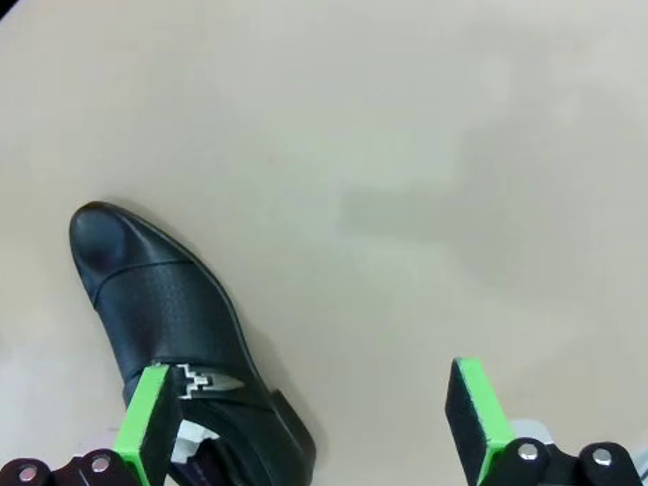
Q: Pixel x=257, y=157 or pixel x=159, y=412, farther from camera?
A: pixel x=257, y=157
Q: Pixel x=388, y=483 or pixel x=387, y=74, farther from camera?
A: pixel x=388, y=483
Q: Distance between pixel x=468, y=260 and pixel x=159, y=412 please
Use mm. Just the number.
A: 257
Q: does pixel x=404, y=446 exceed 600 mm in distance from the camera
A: no
